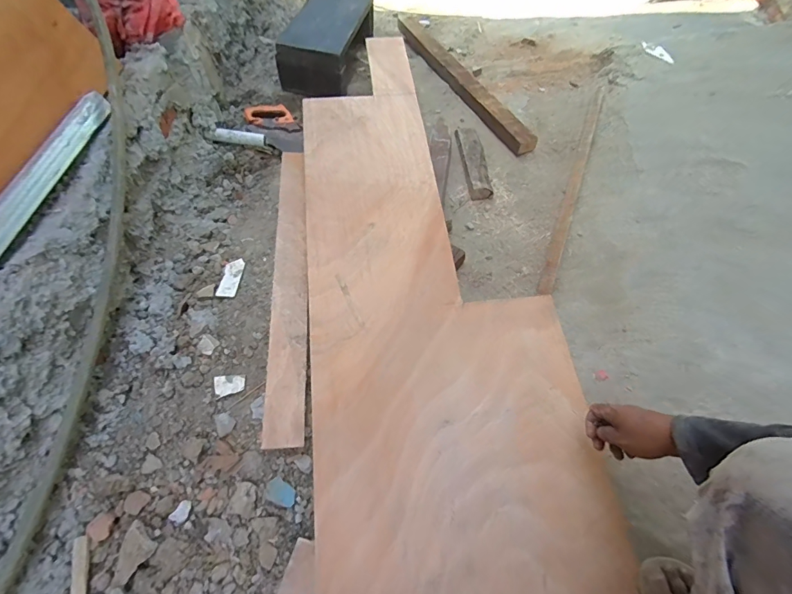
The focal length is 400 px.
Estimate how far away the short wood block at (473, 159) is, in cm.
106.0
